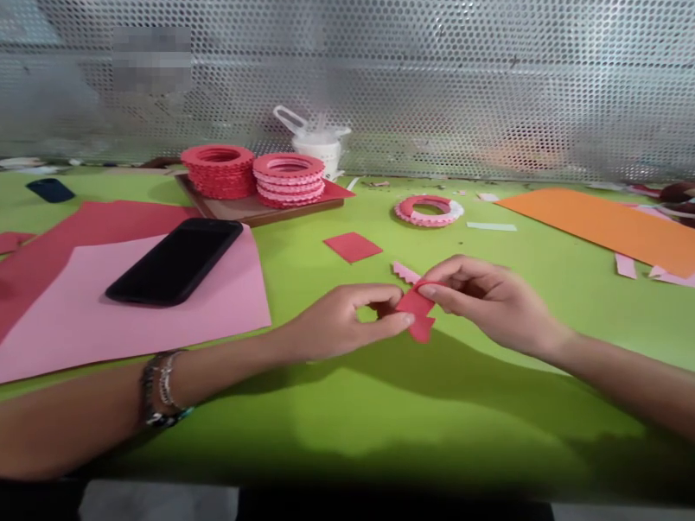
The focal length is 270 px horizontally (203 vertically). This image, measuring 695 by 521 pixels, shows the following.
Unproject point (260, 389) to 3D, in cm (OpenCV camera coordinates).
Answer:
(-6.5, 12.9, 22.1)

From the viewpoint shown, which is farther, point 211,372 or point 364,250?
point 364,250

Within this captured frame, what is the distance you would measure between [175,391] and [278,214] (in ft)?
1.099

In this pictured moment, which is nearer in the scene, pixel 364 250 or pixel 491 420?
pixel 491 420

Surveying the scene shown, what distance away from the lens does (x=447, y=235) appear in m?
0.415

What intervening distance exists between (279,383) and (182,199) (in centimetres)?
45.5

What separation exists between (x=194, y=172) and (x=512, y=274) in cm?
49.7

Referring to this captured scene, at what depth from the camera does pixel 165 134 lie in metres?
0.928

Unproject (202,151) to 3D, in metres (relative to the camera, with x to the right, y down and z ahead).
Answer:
(-0.248, -0.252, 0.493)

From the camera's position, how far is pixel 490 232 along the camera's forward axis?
1.378 ft

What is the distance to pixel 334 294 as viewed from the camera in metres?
0.207

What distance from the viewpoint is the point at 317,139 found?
52.0 cm

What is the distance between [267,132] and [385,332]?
0.999m

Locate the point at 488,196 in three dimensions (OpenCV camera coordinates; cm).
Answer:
(29.8, -17.8, 54.2)

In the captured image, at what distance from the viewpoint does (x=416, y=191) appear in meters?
0.569

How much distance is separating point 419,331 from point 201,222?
348mm

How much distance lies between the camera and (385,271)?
0.340m

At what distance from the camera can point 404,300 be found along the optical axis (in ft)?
0.670

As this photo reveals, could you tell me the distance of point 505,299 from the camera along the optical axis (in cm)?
18.1

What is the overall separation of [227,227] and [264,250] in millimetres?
65
